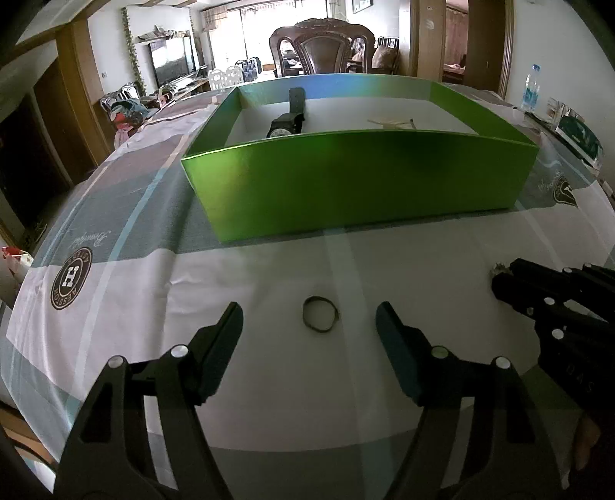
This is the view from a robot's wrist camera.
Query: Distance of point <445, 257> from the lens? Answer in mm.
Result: 143 millimeters
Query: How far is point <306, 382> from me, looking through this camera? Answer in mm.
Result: 103 millimeters
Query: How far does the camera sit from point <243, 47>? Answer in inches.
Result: 153.4 inches
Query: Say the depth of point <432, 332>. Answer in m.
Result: 0.112 meters
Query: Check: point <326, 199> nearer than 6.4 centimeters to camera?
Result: no
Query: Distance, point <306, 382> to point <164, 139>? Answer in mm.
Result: 446 millimeters
